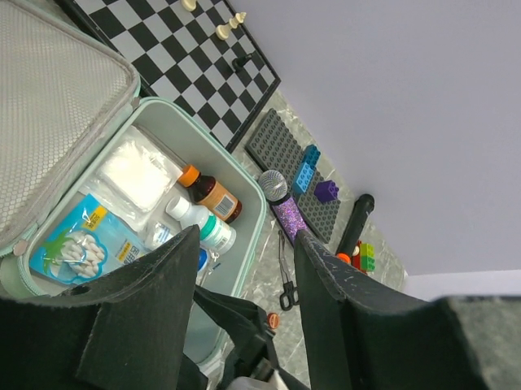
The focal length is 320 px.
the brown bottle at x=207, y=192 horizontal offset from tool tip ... 0.07 m to the left.
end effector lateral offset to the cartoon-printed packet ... 0.18 m to the left.
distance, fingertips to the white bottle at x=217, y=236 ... 0.29 m.
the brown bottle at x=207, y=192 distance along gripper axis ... 0.20 m.
